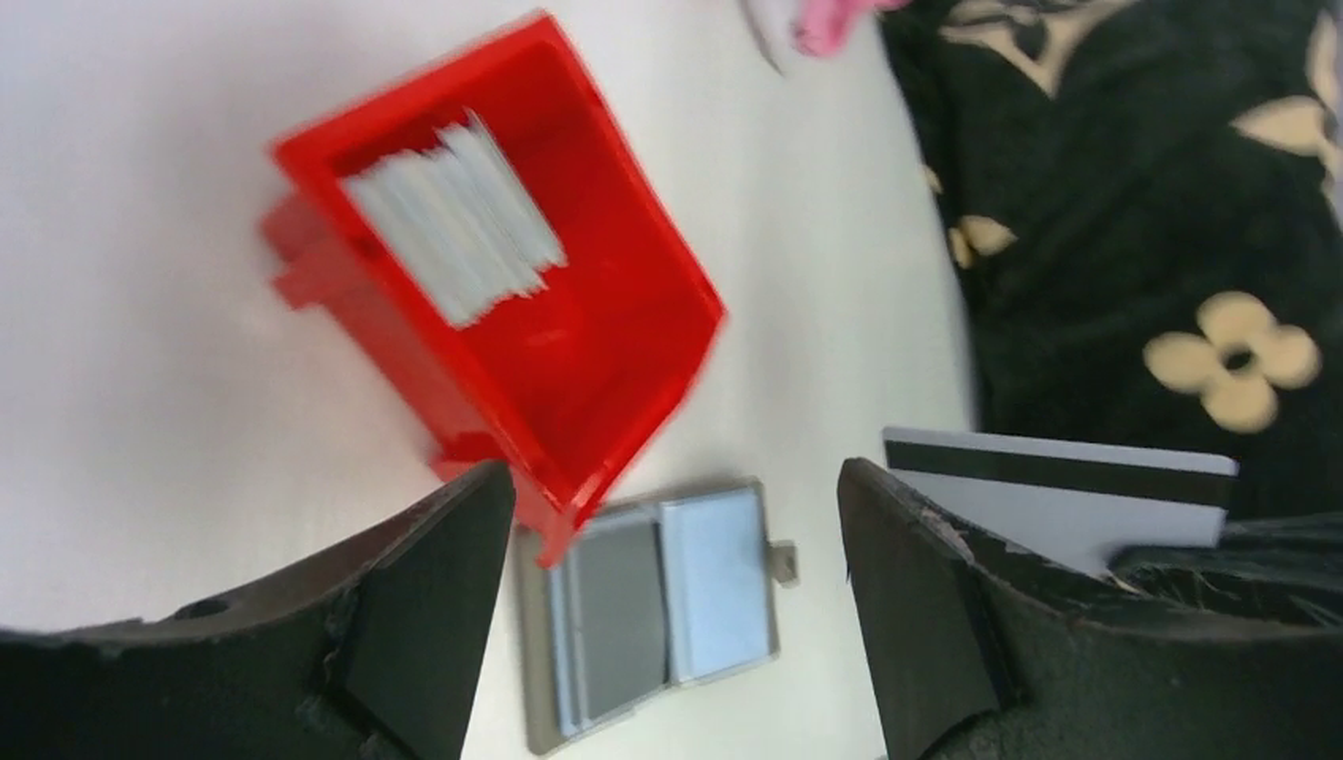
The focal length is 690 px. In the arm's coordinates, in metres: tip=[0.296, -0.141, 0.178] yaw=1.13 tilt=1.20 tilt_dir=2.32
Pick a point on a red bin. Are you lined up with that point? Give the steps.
Red bin: at (544, 388)
Going straight down, the gripper lands at: (382, 481)
Offset right in the image: about 0.070 m
Offset up in the image: about 0.044 m
Image right, in the arm's axes = (cos(yaw), sin(yaw)) = (cos(1.13), sin(1.13)) = (0.427, 0.904)
Image up, in the arm's axes = (-sin(yaw), cos(yaw)) = (-0.904, 0.427)
Move = offset right * image right + offset up * image up = 0.070 * (0.427, 0.904) + 0.044 * (-0.904, 0.427) = (-0.010, 0.082) m
New position = tip + move = (0.296, -0.141) + (-0.010, 0.082) = (0.286, -0.059) m
Length of the move = sqrt((-0.010)^2 + 0.082^2) = 0.083 m
Lined up (within 0.02 m)? 0.083 >= 0.02, so no
